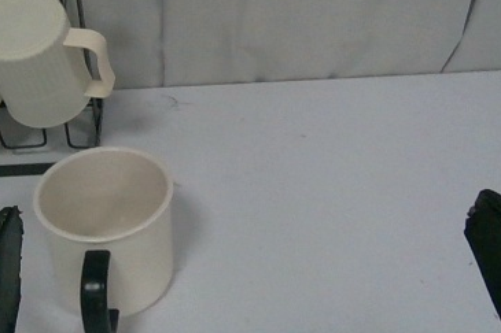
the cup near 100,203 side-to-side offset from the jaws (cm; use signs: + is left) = 7.1
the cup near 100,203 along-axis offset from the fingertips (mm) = 255
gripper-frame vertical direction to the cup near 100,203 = down
